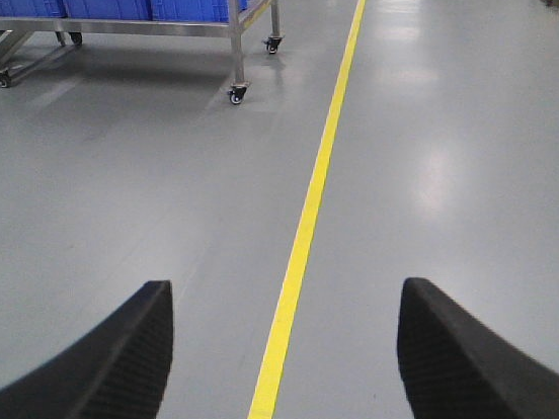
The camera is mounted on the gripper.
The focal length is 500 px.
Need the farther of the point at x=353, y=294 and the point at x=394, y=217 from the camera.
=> The point at x=394, y=217
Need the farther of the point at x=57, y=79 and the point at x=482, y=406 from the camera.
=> The point at x=57, y=79
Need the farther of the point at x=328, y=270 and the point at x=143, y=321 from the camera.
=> The point at x=328, y=270
